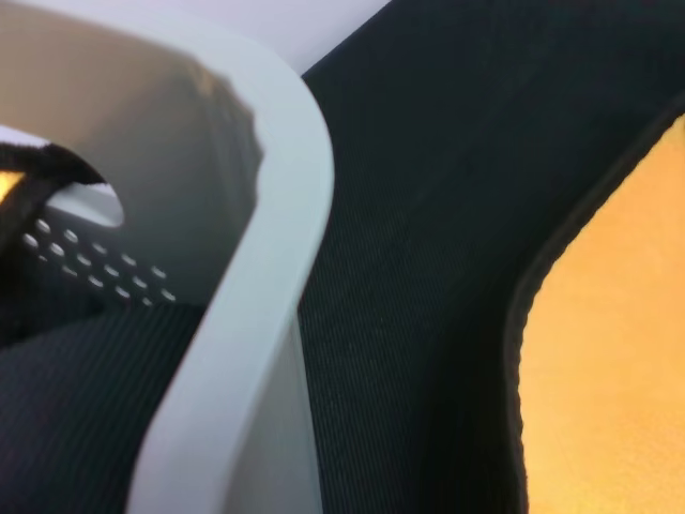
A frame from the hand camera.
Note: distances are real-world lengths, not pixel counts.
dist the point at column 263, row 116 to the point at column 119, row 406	4.6cm
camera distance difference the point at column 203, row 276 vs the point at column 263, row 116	7.4cm
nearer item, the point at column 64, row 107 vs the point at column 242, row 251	The point at column 242, row 251
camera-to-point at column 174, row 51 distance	10.8cm
